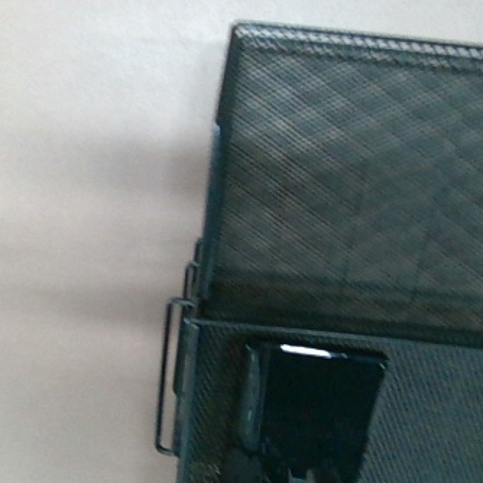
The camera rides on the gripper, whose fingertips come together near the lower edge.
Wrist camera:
How far across, left or right, is the long phone at pixel [315, 420] from the jaws? Answer in centimeters. Leave out the unit. Count right as positive. +8.0
Robot, how far forward along the gripper's pointing direction is the long phone at pixel [315, 420] from your fingertips? Answer in centimeters. Leave out the unit. 11.7
